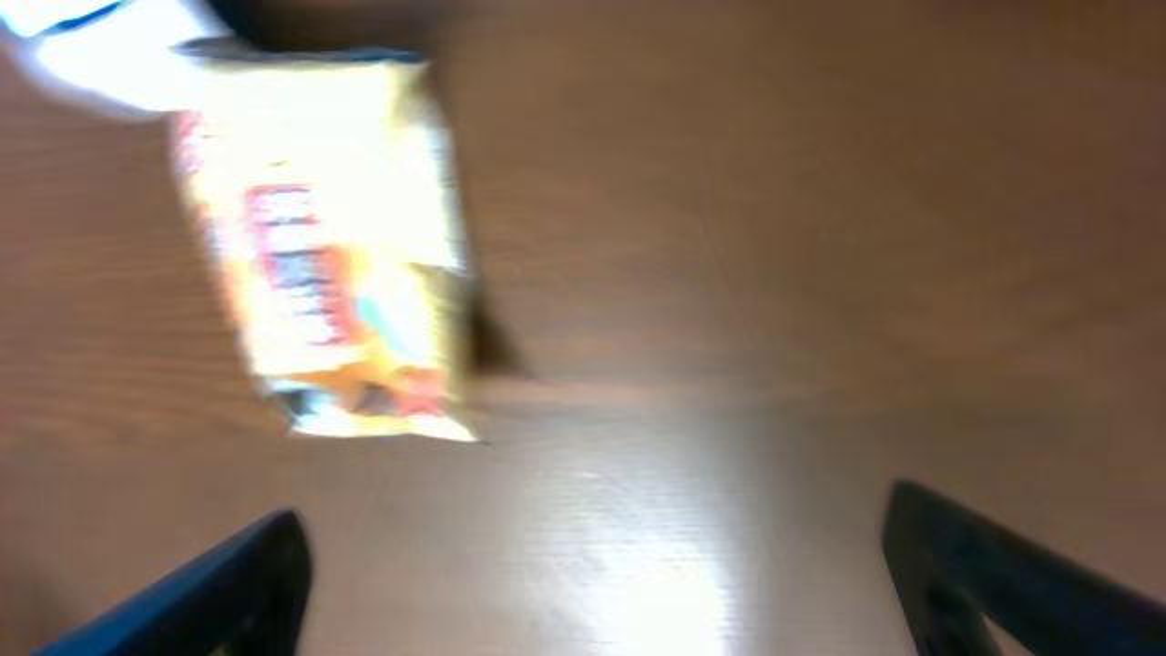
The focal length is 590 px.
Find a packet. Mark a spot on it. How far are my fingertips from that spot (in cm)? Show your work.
Where the fingertips would meet: pixel (576, 542), depth ≈ 9.5 cm
Packet: pixel (310, 133), depth ≈ 27.2 cm
Ahead = object depth − fingertip depth = 27.2 − 9.5 = 17.7 cm
Right of the fingertips ≈ -12.3 cm
Down from the fingertips ≈ -12.3 cm
Straight-line distance = √(ahead² + right² + down²) = √(17.7² + (-12.3)² + (-12.3)²) = 24.8 cm
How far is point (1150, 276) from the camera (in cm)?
24.2
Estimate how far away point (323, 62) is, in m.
0.268
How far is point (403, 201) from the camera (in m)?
0.288
